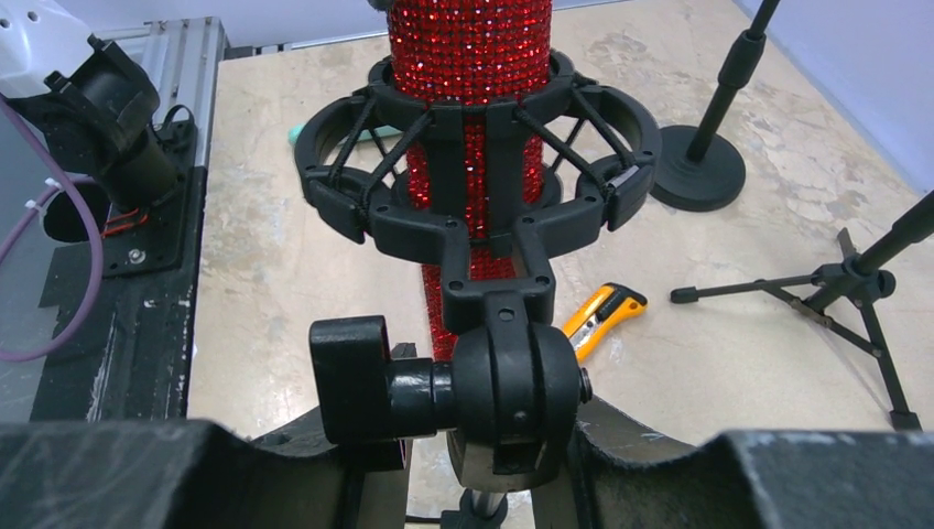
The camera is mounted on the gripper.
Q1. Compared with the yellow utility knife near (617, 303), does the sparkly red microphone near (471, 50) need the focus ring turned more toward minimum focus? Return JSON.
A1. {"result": "yes"}

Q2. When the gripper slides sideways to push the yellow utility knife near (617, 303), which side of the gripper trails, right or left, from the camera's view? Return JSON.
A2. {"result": "left"}

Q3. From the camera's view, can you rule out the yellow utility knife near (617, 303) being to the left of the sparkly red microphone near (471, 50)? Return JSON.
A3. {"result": "yes"}

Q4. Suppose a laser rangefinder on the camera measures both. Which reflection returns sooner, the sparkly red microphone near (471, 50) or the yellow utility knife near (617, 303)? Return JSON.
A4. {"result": "the sparkly red microphone"}

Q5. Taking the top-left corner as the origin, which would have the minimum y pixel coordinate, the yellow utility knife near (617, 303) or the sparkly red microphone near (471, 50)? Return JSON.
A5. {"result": "the sparkly red microphone"}

